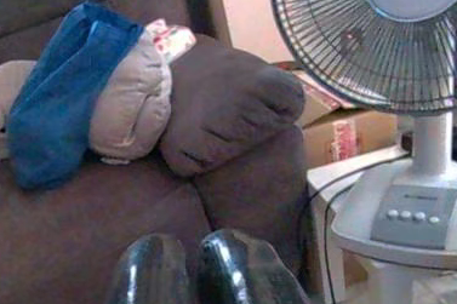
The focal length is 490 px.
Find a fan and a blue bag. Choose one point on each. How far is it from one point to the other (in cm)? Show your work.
Fan: at (418, 23), depth ≈ 54.0 cm
Blue bag: at (52, 110), depth ≈ 94.2 cm
Offset across the image ≈ 49.4 cm
Depth offset = 94.2 - 54.0 = 40.2 cm
Distance = √(offset across the image² + depth offset²) = √(49.4² + 40.2²) = 63.7 cm
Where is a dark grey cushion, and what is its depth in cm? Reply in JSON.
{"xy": [233, 99], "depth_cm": 86.9}
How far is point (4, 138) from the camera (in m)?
1.185
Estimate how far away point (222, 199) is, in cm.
94.9
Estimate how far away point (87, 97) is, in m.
0.951
